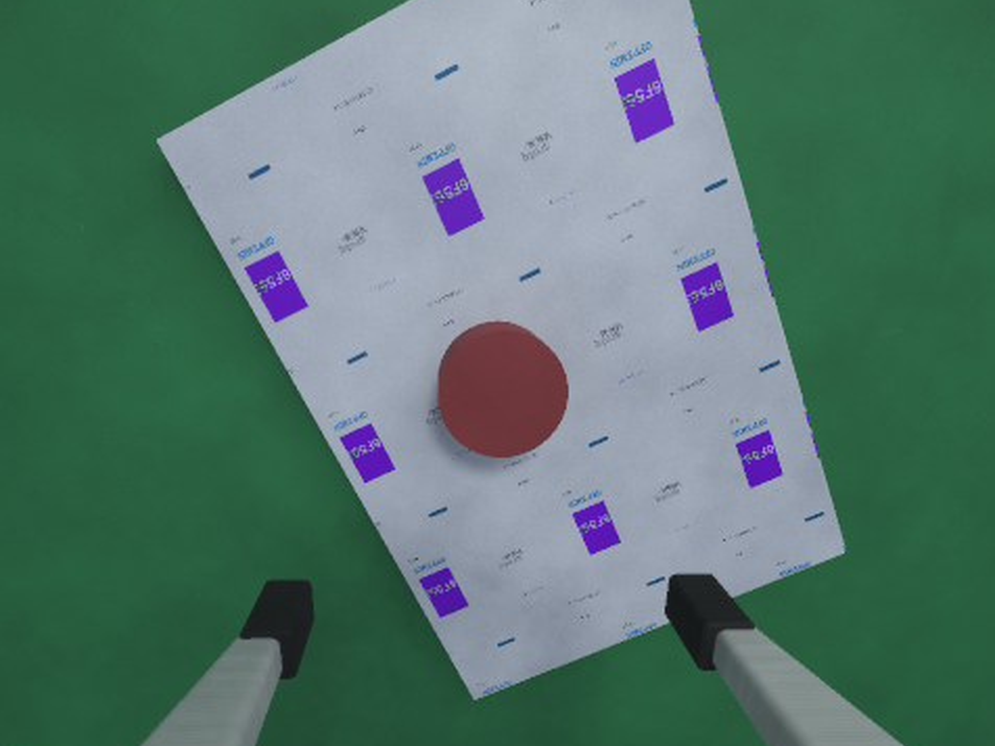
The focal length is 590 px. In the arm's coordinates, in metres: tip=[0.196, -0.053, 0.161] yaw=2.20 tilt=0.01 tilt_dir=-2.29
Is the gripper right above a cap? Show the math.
Cap: pixel (500, 389)
Where the gripper would land: (467, 449)
Error right in the picture ≈ 0.008 m
Error up in the picture ≈ 0.025 m
Picture right, in the arm's axes = (cos(yaw), sin(yaw)) = (cos(2.20), sin(2.20)) = (-0.589, 0.808)
Picture up, in the arm's axes = (-sin(yaw), cos(yaw)) = (-0.808, -0.589)
Move = error right × picture right + error up × picture up = 0.008 × (-0.589, 0.808) + 0.025 × (-0.808, -0.589) = (-0.025, -0.008) m
Goal = tip + move = (0.196, -0.053) + (-0.025, -0.008) = (0.171, -0.061) m
Distance to move = √((-0.025)² + (-0.008)²) = 0.026 m
Lined up (within 0.02 m)? 0.026 ≥ 0.02, so no
